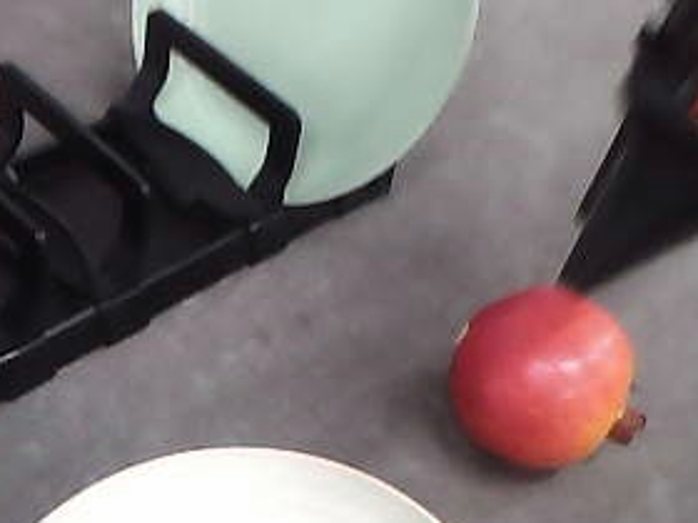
Between the surface at column 584, row 329 and the surface at column 352, row 215, how much farther out is the latter?
About 136mm.
Depth reading at the surface at column 43, row 310?
The surface at column 43, row 310 sits about 504mm away.
How far is the surface at column 43, row 310 to the surface at column 584, row 329?
Roughly 237mm in a straight line.
Estimate the distance between the camera and the surface at column 407, row 384.
The camera is 539mm from the surface at column 407, row 384.
